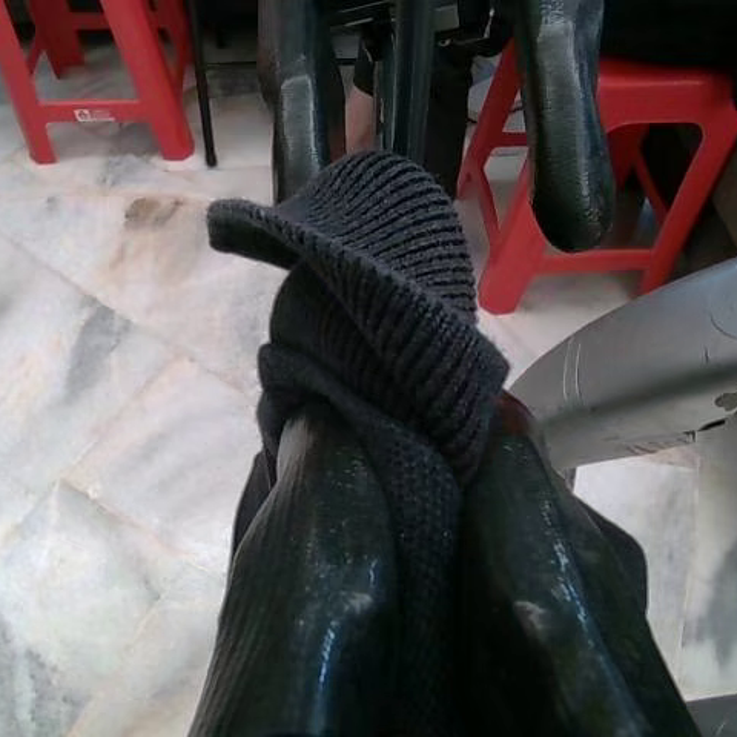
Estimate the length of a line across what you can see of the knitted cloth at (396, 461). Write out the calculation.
True size ≈ 6.5 cm
Edge pixels: (326, 169), (454, 700)
Apparent size = √((454 - 326)² + (700 - 169)²) = 546 px
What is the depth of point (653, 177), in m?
1.069
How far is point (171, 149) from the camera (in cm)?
132.7
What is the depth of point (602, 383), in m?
0.396
